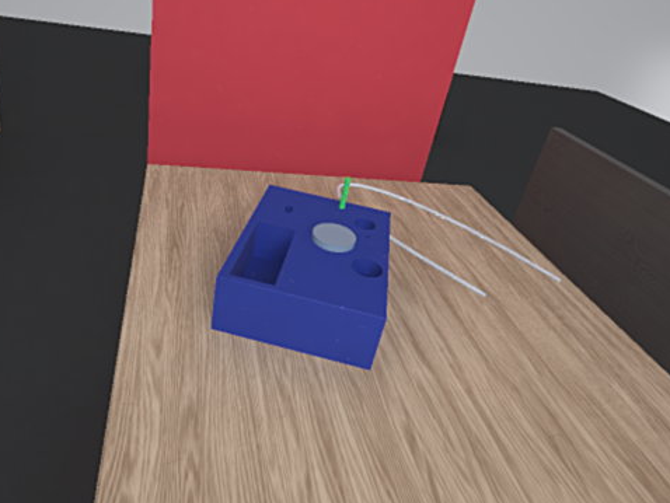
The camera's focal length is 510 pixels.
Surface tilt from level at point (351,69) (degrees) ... 90
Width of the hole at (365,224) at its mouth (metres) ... 0.03
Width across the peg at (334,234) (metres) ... 0.05
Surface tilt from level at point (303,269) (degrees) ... 0
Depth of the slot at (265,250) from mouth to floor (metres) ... 0.05
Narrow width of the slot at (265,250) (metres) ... 0.04
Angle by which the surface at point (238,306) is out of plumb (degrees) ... 0
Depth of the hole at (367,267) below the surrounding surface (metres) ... 0.02
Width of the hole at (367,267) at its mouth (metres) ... 0.03
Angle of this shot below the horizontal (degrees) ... 32
